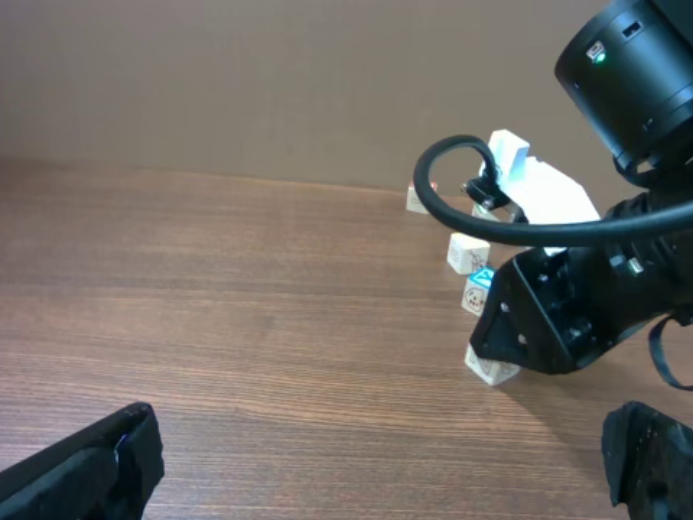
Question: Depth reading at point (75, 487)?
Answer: 0.075 m

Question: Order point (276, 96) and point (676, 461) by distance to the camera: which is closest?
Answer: Point (676, 461)

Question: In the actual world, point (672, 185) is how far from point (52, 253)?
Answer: 0.483 m

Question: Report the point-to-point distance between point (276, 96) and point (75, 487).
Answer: 0.552 m

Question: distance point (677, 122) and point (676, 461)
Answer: 0.152 m

